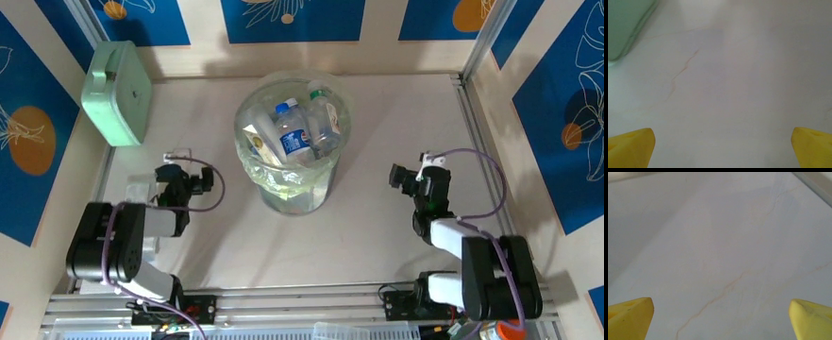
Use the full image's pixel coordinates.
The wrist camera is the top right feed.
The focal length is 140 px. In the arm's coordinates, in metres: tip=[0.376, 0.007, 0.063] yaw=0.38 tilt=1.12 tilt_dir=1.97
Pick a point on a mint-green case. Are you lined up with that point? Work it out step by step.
Mint-green case: at (623, 27)
Where the gripper would land if lowered vertically: (724, 151)
Offset right in the picture ~ -0.159 m
Offset up in the picture ~ 0.178 m
Picture right, in the arm's axes = (cos(yaw), sin(yaw)) = (cos(0.38), sin(0.38)) = (0.929, 0.371)
Picture up, in the arm's axes = (-sin(yaw), cos(yaw)) = (-0.371, 0.929)
Move = offset right * picture right + offset up * picture up = -0.159 * (0.929, 0.371) + 0.178 * (-0.371, 0.929) = (-0.214, 0.106) m
New position = tip + move = (0.376, 0.007) + (-0.214, 0.106) = (0.162, 0.113) m
Distance to move = sqrt((-0.214)**2 + 0.106**2) = 0.239 m
Lined up (within 0.02 m)? 0.239 >= 0.02, so no
